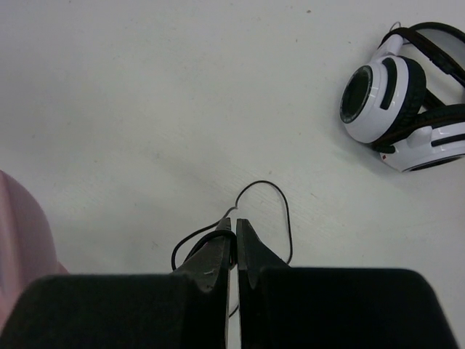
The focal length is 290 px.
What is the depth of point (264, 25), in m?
0.39
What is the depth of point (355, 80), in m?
0.33
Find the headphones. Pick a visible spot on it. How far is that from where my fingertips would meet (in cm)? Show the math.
Where the fingertips would meet: pixel (232, 221), depth ≈ 14.9 cm
Headphones: pixel (385, 94), depth ≈ 28.7 cm
Ahead = object depth - fingertip depth = 28.7 - 14.9 = 13.8 cm
Right of the fingertips ≈ 15.3 cm
Down from the fingertips ≈ -10.6 cm
Distance = √(ahead² + right² + down²) = √(13.8² + 15.3² + (-10.6)²) = 23.2 cm
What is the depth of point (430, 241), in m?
0.36
